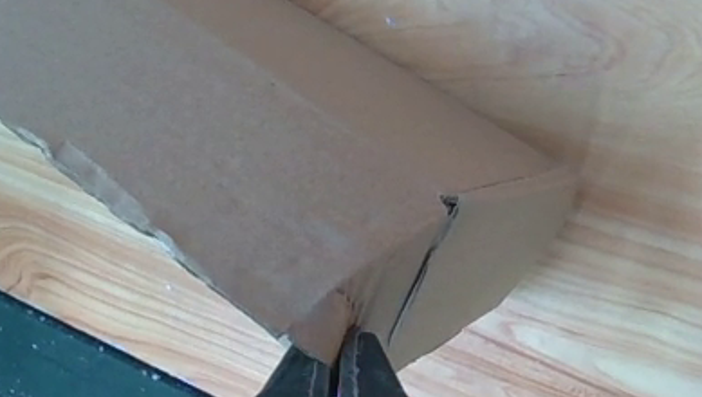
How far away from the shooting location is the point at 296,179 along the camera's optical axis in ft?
0.491

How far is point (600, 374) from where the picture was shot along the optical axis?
242 millimetres

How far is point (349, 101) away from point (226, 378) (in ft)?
0.553

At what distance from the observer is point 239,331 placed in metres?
0.304

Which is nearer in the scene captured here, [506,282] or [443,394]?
[506,282]

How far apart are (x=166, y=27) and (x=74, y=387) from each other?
0.759 ft

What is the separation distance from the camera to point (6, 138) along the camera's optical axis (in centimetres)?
34.9

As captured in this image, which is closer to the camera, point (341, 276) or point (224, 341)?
point (341, 276)

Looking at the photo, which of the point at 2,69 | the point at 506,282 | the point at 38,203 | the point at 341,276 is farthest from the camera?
the point at 38,203

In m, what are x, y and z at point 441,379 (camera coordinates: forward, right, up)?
(0.267, 0.031, -0.064)

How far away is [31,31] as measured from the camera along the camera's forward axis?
16.9 centimetres

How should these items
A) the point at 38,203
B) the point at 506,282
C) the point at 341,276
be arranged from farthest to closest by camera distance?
1. the point at 38,203
2. the point at 506,282
3. the point at 341,276

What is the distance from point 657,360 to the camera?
0.766ft

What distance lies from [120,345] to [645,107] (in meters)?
0.235

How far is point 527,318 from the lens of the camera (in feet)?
0.822

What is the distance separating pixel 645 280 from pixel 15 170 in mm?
271

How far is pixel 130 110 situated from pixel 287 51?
0.176 ft

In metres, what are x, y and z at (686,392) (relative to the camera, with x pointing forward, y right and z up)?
(0.231, 0.101, -0.059)

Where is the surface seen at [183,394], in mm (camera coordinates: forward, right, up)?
(321, -71, -83)

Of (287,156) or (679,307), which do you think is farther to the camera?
(679,307)

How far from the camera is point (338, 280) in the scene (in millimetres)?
133

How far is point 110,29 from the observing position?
0.568ft

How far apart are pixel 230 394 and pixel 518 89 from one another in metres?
0.167
